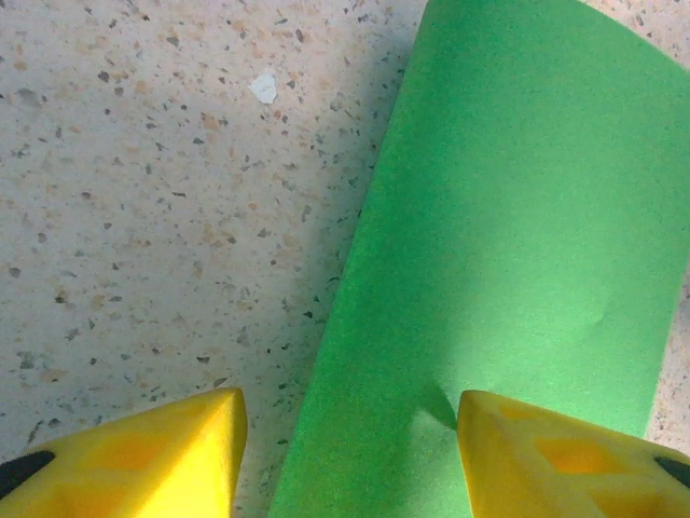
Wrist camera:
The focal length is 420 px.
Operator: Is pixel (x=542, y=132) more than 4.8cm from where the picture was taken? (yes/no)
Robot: Yes.
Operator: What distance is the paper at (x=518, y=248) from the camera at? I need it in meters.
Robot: 0.101m.
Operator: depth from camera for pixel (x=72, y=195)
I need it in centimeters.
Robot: 10.1cm.
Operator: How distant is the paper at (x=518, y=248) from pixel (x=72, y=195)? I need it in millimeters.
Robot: 108mm.
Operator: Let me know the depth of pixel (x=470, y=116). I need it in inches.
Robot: 3.9in.
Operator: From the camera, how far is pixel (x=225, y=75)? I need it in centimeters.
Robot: 11.4cm.
